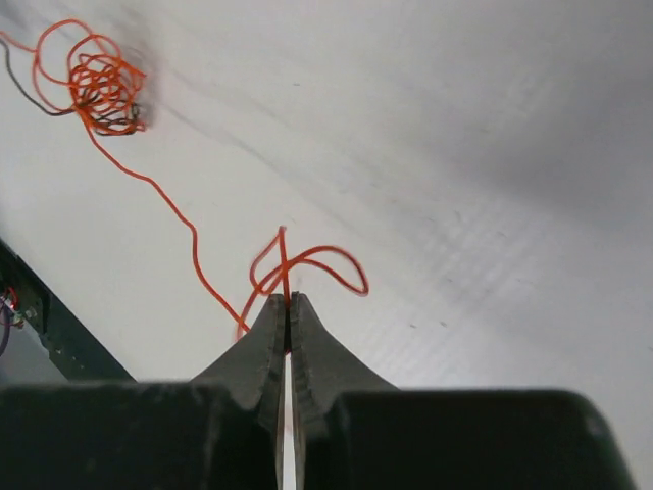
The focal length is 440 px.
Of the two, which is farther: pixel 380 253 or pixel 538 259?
pixel 380 253

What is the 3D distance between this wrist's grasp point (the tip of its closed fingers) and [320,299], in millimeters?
107

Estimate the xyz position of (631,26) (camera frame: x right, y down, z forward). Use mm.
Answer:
(96, -69, 147)

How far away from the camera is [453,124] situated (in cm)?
18.4

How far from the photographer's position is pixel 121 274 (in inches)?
14.29

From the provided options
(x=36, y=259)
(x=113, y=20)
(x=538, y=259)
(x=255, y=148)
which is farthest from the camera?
(x=36, y=259)

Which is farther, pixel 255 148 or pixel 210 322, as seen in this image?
pixel 210 322

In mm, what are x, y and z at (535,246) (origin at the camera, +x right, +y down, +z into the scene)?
(84, 1, 184)

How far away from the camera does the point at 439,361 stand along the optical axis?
22.7cm

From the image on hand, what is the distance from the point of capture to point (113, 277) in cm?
37.2

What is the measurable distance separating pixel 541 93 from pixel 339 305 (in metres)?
0.14

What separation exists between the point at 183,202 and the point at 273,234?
0.252 ft

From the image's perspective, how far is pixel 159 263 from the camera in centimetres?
32.8

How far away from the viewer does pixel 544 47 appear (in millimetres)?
160

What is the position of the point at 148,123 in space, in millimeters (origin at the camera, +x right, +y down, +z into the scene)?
(-117, -80, 280)

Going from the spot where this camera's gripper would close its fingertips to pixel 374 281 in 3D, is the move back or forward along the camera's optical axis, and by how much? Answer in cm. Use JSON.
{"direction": "forward", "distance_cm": 8.2}

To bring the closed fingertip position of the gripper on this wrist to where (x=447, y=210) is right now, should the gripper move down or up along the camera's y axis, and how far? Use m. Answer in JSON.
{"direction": "up", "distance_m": 0.034}

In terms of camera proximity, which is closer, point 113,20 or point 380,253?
point 380,253

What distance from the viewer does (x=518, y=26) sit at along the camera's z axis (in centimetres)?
16.1

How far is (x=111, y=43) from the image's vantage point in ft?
0.90

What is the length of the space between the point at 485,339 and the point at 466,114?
10.2cm

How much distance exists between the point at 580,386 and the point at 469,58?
0.470 ft

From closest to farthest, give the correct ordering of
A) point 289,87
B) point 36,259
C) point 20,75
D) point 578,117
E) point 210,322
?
point 578,117 → point 289,87 → point 210,322 → point 20,75 → point 36,259

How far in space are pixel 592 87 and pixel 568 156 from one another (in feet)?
0.08

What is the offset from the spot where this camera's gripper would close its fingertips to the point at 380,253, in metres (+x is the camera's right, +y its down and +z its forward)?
(0.039, -0.015, 0.075)

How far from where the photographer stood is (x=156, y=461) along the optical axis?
2.9 cm

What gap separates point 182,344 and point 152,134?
168 mm
